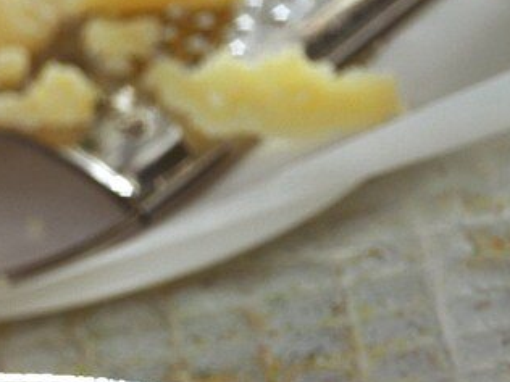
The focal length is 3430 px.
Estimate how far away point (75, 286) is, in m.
0.58
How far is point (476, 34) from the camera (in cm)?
59.8
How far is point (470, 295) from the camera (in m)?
0.56
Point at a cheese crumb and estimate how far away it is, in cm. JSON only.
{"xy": [273, 95], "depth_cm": 58.0}
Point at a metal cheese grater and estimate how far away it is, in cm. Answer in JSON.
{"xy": [131, 137], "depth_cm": 59.1}
